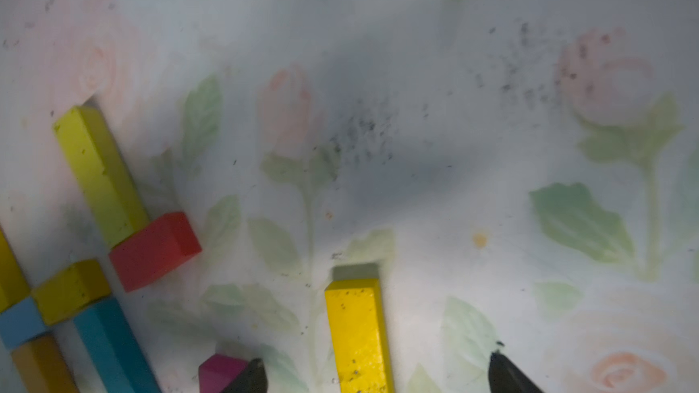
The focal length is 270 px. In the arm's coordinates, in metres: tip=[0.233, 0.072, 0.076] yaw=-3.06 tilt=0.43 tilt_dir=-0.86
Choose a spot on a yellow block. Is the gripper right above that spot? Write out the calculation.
Yellow block: pixel (355, 307)
Going straight down, the gripper lands at: (398, 288)
Offset right in the image ~ -0.023 m
Offset up in the image ~ -0.006 m
Image right, in the arm's axes = (cos(yaw), sin(yaw)) = (cos(-3.06), sin(-3.06)) = (-0.997, -0.082)
Image up, in the arm's axes = (-sin(yaw), cos(yaw)) = (0.082, -0.997)
Move = offset right * image right + offset up * image up = -0.023 * (-0.997, -0.082) + (-0.006) * (0.082, -0.997) = (0.022, 0.008) m
Target = tip + move = (0.233, 0.072) + (0.022, 0.008) = (0.255, 0.080) m
Length of the move = sqrt(0.022**2 + 0.008**2) = 0.023 m
Lined up (within 0.02 m)? 0.023 >= 0.02, so no
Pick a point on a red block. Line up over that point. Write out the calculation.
Red block: pixel (164, 245)
Going straight down, the gripper lands at: (398, 288)
Offset right in the image ~ -0.152 m
Offset up in the image ~ 0.018 m
Image right, in the arm's axes = (cos(yaw), sin(yaw)) = (cos(-3.06), sin(-3.06)) = (-0.997, -0.082)
Image up, in the arm's axes = (-sin(yaw), cos(yaw)) = (0.082, -0.997)
Move = offset right * image right + offset up * image up = -0.152 * (-0.997, -0.082) + 0.018 * (0.082, -0.997) = (0.153, -0.005) m
Target = tip + move = (0.233, 0.072) + (0.153, -0.005) = (0.386, 0.067) m
Length of the move = sqrt(0.153**2 + (-0.005)**2) = 0.153 m
Lined up already (within 0.02 m)? 0.153 >= 0.02, so no
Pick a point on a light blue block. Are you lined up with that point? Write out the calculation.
Light blue block: pixel (105, 331)
Going straight down, the gripper lands at: (398, 288)
Offset right in the image ~ -0.216 m
Offset up in the image ~ -0.048 m
Image right, in the arm's axes = (cos(yaw), sin(yaw)) = (cos(-3.06), sin(-3.06)) = (-0.997, -0.082)
Image up, in the arm's axes = (-sin(yaw), cos(yaw)) = (0.082, -0.997)
Move = offset right * image right + offset up * image up = -0.216 * (-0.997, -0.082) + (-0.048) * (0.082, -0.997) = (0.211, 0.066) m
Target = tip + move = (0.233, 0.072) + (0.211, 0.066) = (0.444, 0.138) m
Length of the move = sqrt(0.211**2 + 0.066**2) = 0.221 m
Lined up (within 0.02 m)? 0.221 >= 0.02, so no
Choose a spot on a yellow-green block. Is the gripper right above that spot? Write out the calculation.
Yellow-green block: pixel (78, 286)
Going straight down, the gripper lands at: (398, 288)
Offset right in the image ~ -0.238 m
Offset up in the image ~ -0.018 m
Image right, in the arm's axes = (cos(yaw), sin(yaw)) = (cos(-3.06), sin(-3.06)) = (-0.997, -0.082)
Image up, in the arm's axes = (-sin(yaw), cos(yaw)) = (0.082, -0.997)
Move = offset right * image right + offset up * image up = -0.238 * (-0.997, -0.082) + (-0.018) * (0.082, -0.997) = (0.236, 0.037) m
Target = tip + move = (0.233, 0.072) + (0.236, 0.037) = (0.469, 0.109) m
Length of the move = sqrt(0.236**2 + 0.037**2) = 0.239 m
Lined up (within 0.02 m)? 0.239 >= 0.02, so no
